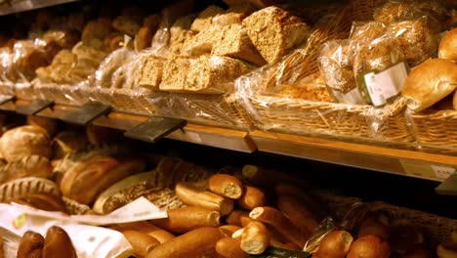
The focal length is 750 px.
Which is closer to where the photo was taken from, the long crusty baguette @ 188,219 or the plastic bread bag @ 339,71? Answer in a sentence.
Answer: The plastic bread bag is closer.
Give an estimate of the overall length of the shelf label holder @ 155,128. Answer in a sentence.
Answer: It comes to about 0.19m.
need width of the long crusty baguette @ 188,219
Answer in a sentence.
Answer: My estimate is 0.07m.
